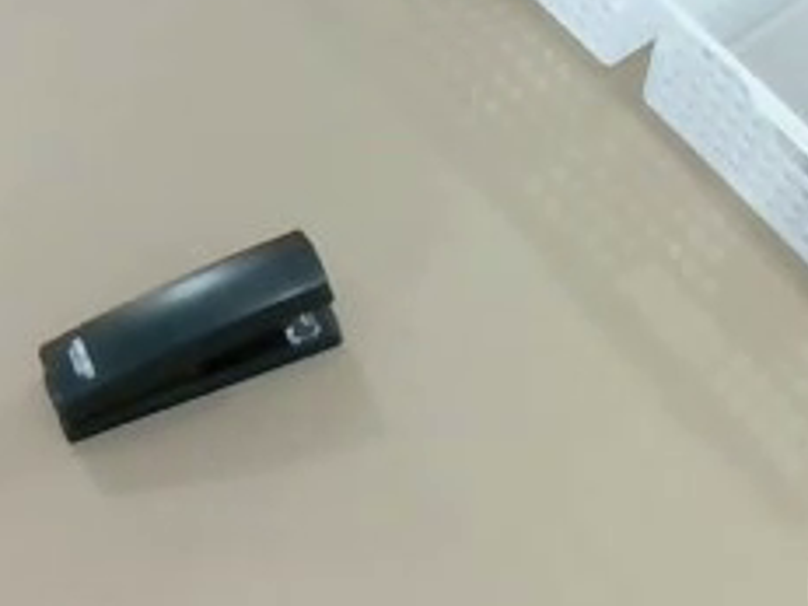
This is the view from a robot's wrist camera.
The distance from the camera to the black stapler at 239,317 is 47.8 centimeters.
